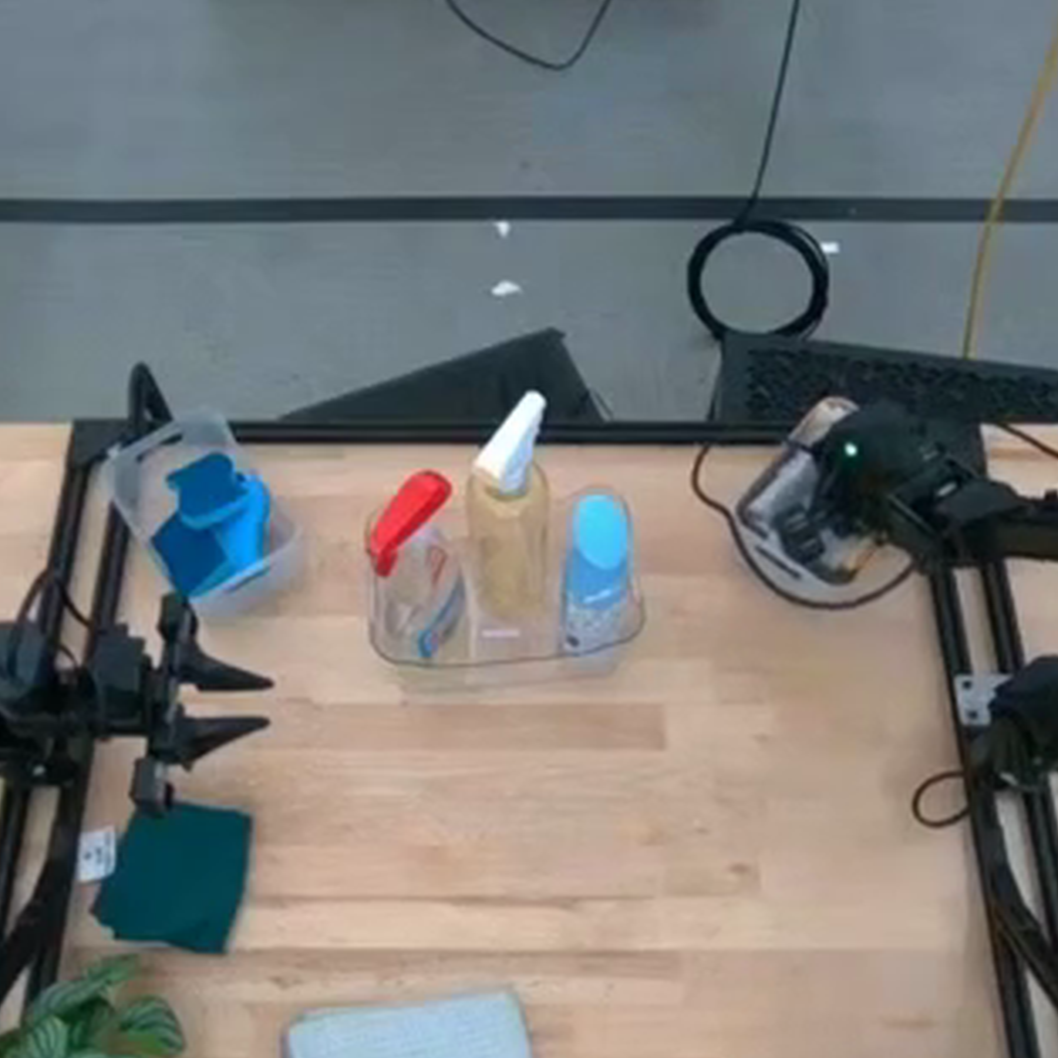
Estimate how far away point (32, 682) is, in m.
0.80
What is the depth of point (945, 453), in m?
1.04
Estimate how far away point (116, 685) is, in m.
0.80
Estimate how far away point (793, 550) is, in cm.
105.5
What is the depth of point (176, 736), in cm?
84.0
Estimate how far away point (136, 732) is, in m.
0.86
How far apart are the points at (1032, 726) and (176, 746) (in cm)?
70.7
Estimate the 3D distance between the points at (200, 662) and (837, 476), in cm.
60.4
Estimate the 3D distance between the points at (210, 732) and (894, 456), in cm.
61.5
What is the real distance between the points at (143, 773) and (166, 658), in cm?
10.2
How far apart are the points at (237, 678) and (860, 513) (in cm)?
58.1
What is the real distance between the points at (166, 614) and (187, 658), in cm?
4.3
